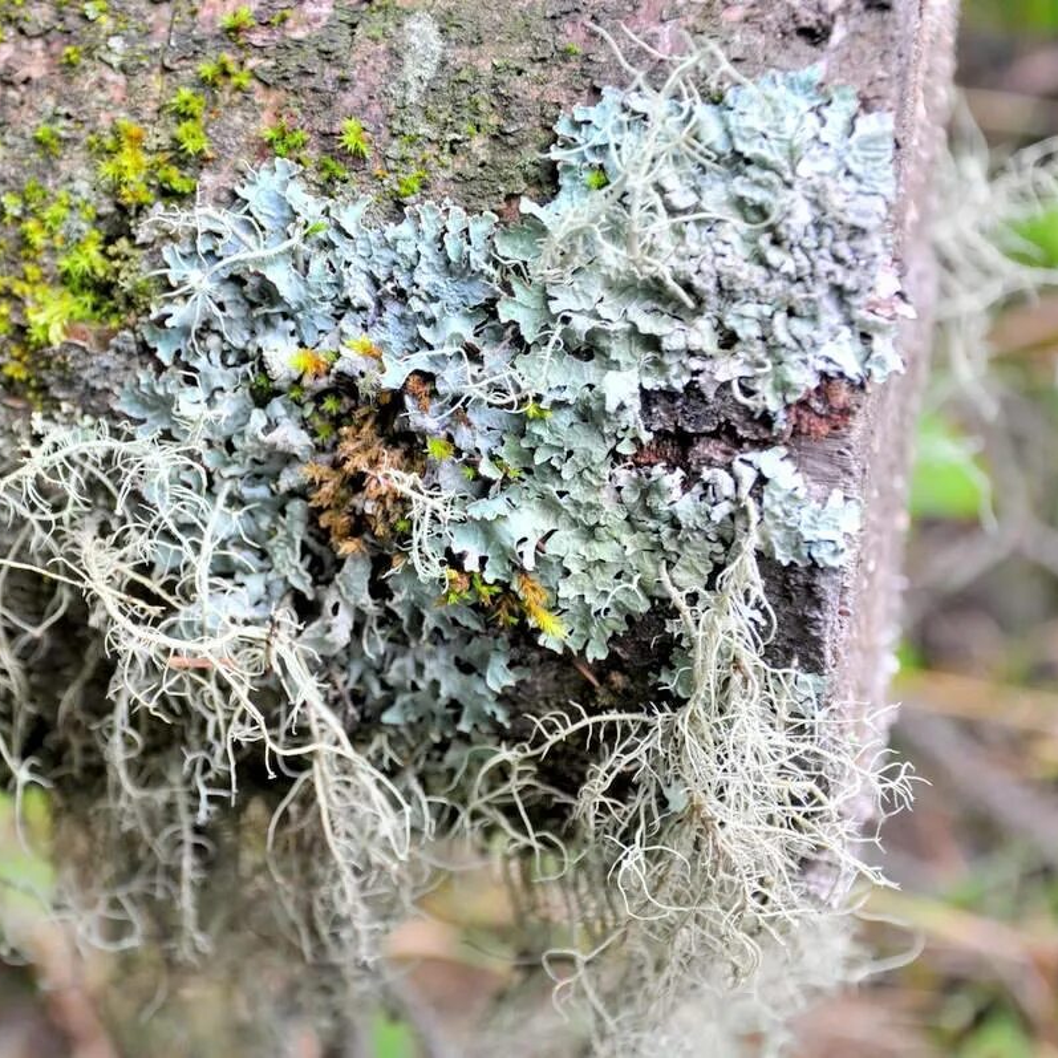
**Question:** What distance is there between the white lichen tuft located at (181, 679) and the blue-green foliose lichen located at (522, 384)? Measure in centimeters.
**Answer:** 5

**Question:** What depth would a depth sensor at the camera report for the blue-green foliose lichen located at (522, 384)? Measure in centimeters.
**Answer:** 19

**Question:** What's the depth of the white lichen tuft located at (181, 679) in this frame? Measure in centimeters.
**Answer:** 20

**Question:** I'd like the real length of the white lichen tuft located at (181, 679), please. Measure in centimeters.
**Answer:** 7

